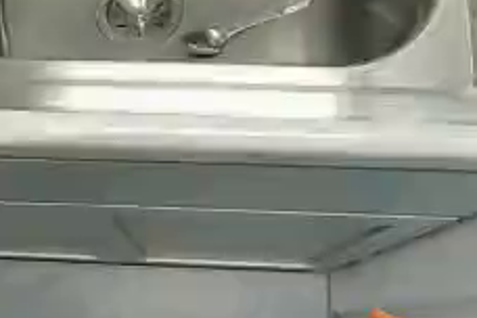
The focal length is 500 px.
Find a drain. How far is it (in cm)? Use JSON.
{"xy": [139, 11], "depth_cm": 65.2}
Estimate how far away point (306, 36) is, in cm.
61.8
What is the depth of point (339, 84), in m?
0.371
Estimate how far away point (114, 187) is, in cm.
47.9
